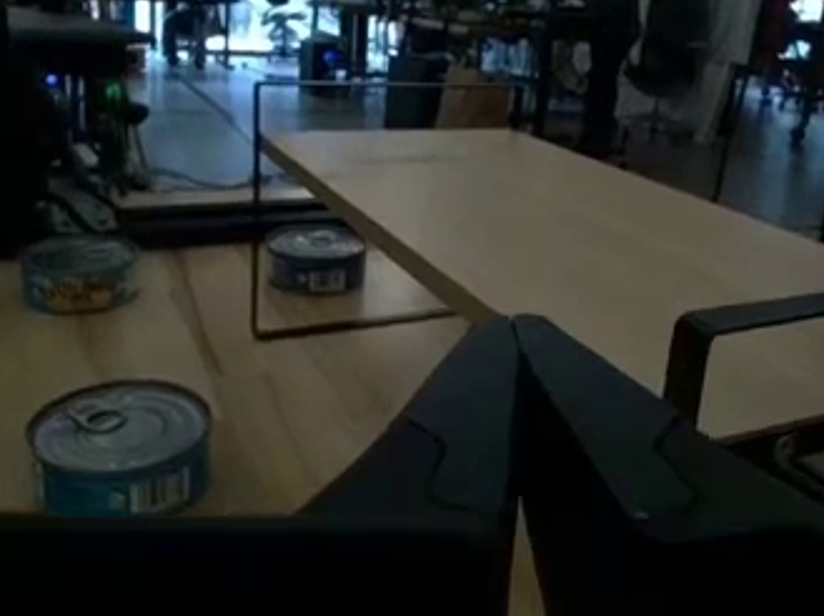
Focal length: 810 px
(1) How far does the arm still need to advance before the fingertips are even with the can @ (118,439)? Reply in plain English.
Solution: Along the tool axis, the can @ (118,439) sits beyond the tool tip by 22.3 cm.
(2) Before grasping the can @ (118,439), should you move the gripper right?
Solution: no
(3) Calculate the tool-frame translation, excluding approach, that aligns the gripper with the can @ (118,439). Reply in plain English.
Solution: The sideways and vertical offset from the gripper's axis to the can @ (118,439) is 15.8 cm left and 17.9 cm down.
